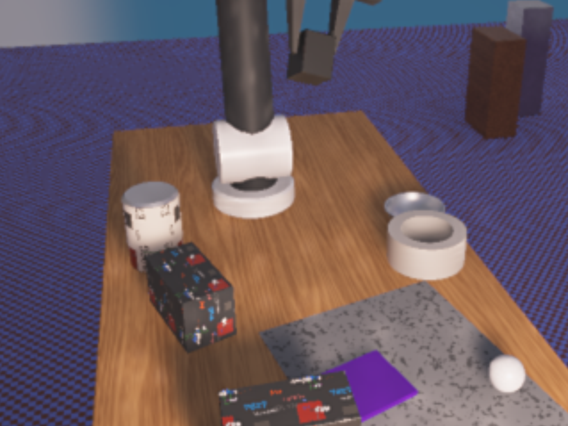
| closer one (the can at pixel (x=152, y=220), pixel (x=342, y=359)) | pixel (x=342, y=359) |
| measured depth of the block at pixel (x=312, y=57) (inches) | 26 |
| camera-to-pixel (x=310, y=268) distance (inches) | 40 |
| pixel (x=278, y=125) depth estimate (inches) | 45 |
